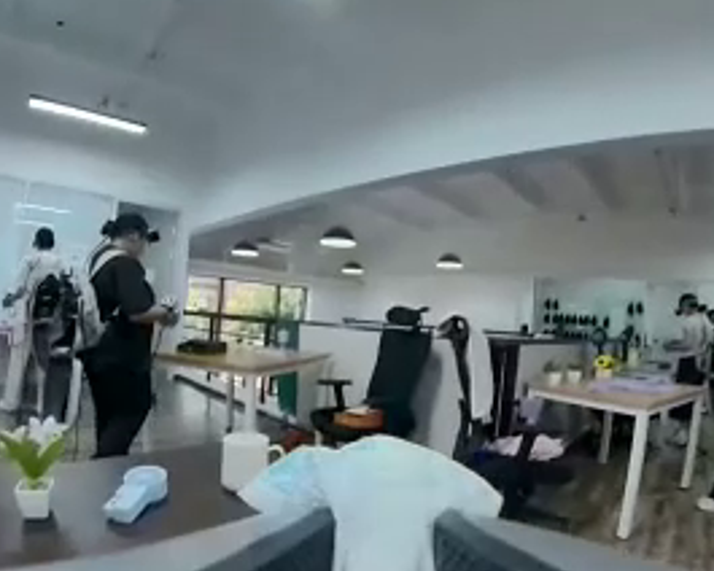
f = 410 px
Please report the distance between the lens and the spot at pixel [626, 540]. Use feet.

5.5 feet

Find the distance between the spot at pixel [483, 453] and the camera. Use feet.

6.1 feet

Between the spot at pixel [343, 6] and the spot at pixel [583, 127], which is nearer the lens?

the spot at pixel [583, 127]

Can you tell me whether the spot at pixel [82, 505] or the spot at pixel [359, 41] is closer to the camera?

the spot at pixel [82, 505]

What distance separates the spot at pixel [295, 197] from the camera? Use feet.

13.0 feet

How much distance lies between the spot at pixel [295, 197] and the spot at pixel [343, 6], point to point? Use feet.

5.9 feet

